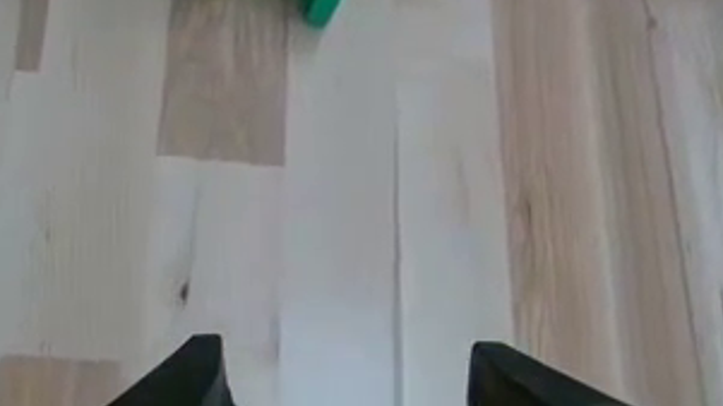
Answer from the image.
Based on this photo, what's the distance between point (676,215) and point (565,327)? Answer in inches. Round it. Looks like 3 inches.
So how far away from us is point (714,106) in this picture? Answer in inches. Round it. Maybe 14 inches.
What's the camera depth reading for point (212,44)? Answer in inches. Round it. It's 11 inches away.
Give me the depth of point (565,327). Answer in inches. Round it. The depth is 12 inches.
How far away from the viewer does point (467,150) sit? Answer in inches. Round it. The depth is 12 inches.
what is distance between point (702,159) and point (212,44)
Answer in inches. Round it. Around 8 inches, point to point.
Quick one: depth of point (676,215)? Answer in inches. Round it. Depth: 13 inches.
